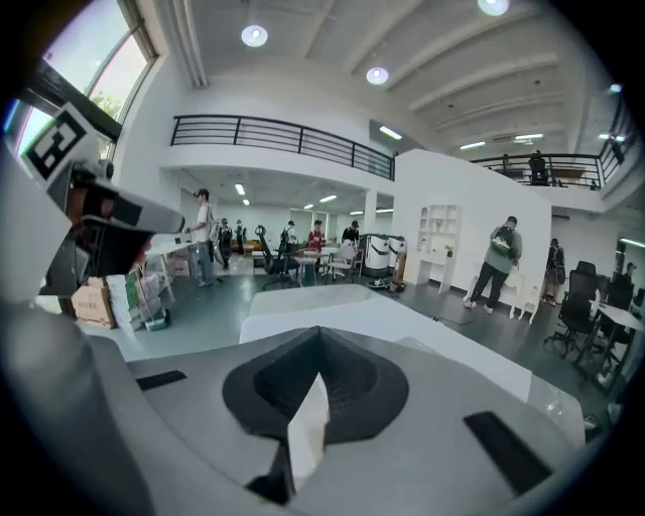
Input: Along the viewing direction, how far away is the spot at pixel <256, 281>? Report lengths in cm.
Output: 293 cm
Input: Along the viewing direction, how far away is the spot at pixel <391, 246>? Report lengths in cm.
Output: 367 cm
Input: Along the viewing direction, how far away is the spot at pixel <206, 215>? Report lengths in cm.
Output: 219 cm
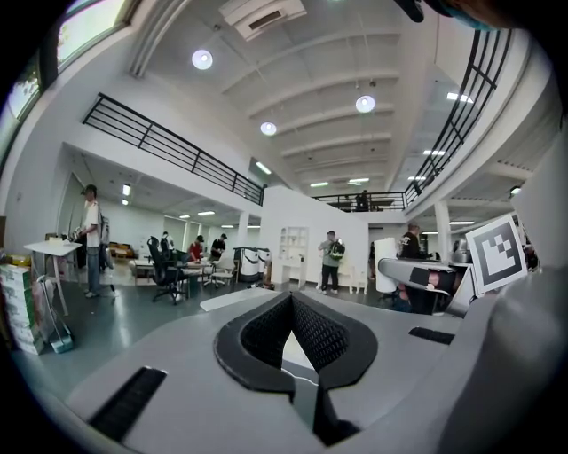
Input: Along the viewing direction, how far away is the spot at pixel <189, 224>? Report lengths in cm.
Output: 721 cm
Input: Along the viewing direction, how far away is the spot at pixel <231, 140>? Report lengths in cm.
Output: 413 cm
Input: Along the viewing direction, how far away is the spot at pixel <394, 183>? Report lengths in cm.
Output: 605 cm
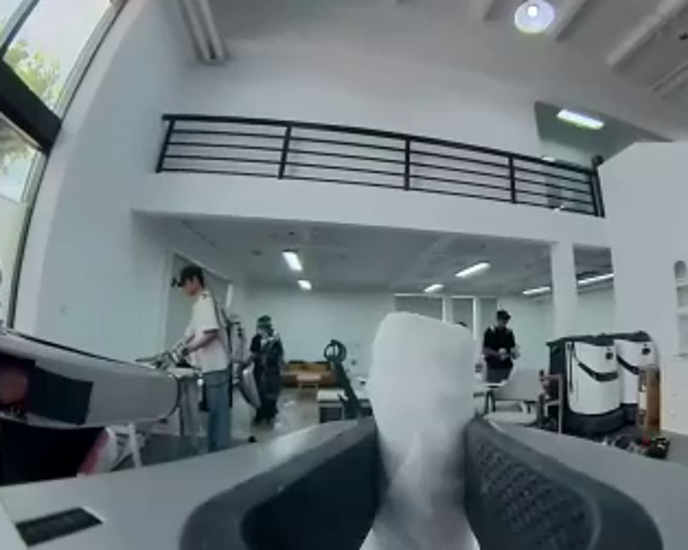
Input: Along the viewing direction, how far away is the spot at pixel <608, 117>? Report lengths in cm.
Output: 427 cm
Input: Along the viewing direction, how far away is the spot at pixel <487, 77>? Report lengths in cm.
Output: 425 cm
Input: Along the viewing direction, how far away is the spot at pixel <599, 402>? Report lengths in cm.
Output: 256 cm
